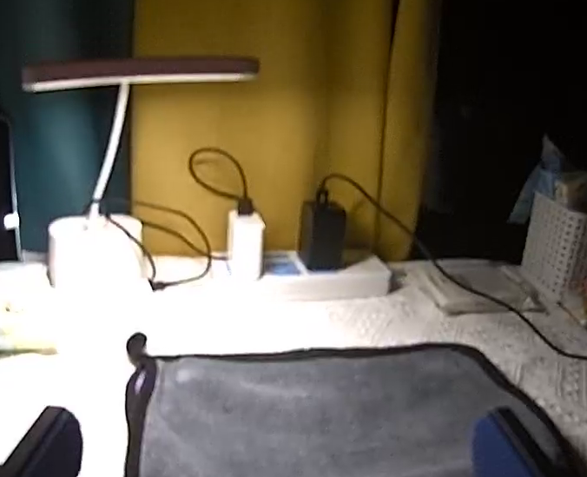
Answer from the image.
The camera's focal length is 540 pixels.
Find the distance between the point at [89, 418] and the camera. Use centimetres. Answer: 33.9
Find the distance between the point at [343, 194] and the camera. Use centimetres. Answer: 59.4
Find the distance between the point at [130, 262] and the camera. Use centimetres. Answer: 49.9
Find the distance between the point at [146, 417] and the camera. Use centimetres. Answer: 32.7
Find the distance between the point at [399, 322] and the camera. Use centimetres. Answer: 52.3
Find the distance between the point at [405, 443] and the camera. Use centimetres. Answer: 34.2
